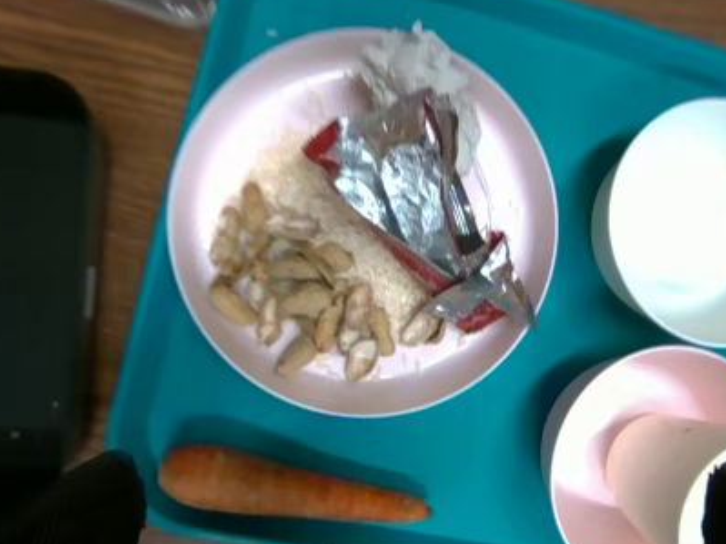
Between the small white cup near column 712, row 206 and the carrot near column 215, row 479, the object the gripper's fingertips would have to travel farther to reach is the small white cup.
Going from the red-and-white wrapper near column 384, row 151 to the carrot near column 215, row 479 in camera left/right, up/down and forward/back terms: 76 mm to the left, 145 mm down and 8 mm forward.
